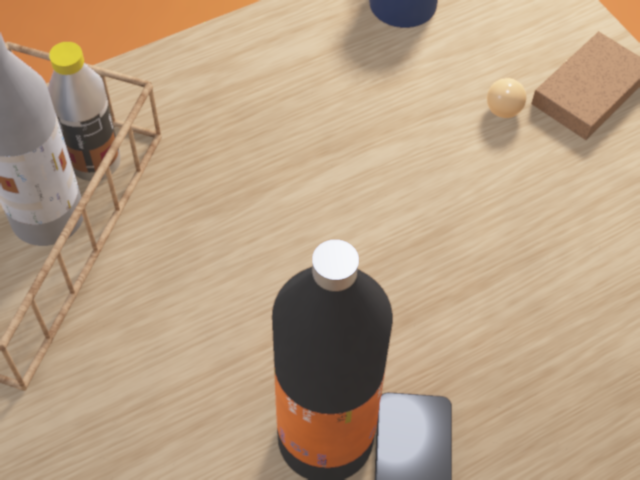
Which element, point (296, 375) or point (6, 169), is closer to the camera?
point (296, 375)

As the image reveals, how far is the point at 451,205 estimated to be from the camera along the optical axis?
109.4 centimetres

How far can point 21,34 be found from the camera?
219.1 cm

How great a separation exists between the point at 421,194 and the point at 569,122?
188 mm

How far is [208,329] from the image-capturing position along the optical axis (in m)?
1.01

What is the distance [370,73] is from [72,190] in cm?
36.8

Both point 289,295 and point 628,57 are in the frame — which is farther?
point 628,57

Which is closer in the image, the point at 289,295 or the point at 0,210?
the point at 289,295

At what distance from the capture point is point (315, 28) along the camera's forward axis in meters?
1.23

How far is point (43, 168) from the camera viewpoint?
0.96m

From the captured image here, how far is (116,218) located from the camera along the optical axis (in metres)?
1.07

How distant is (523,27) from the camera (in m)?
1.23

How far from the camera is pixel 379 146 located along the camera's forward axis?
1133 mm

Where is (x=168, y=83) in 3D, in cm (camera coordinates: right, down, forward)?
(-17.0, -17.6, 117.6)

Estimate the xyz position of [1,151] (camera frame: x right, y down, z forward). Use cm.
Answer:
(-28.2, -7.8, 92.6)

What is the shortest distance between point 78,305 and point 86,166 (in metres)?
0.15

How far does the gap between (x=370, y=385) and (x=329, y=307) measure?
0.10 m

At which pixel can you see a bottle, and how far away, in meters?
(329, 364), 0.732 meters
